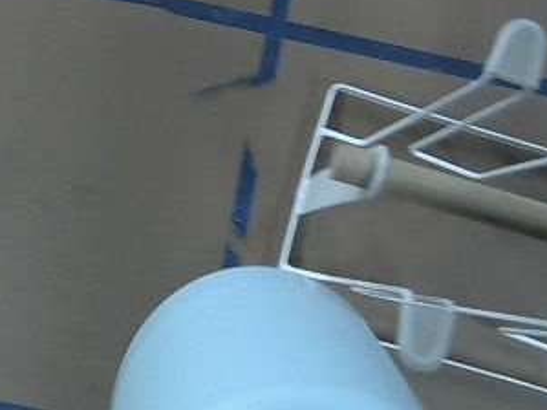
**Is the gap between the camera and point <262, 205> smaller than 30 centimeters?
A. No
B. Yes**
A

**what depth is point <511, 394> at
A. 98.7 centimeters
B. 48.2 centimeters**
B

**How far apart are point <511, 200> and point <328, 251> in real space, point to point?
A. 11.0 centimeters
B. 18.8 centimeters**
B

